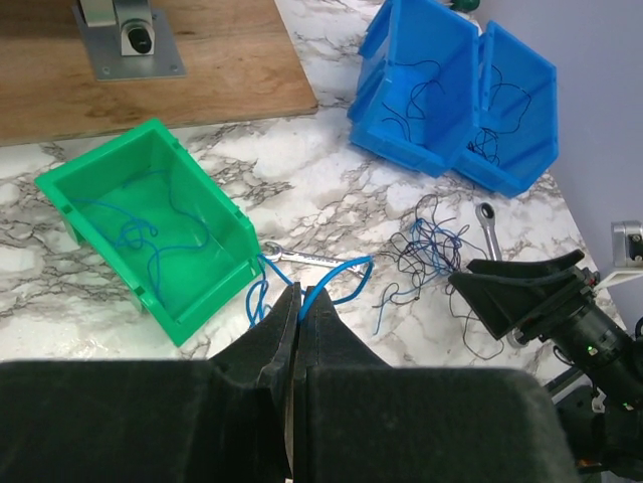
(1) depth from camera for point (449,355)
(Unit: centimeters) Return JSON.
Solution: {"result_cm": 53.1}
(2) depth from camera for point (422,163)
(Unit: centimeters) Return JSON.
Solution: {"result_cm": 56.3}
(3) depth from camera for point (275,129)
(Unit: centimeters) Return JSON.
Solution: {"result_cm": 52.6}
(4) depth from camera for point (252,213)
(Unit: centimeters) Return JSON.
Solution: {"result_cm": 47.4}
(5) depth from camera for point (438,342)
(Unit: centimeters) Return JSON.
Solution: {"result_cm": 52.9}
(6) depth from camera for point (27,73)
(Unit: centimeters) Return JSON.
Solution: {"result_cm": 40.1}
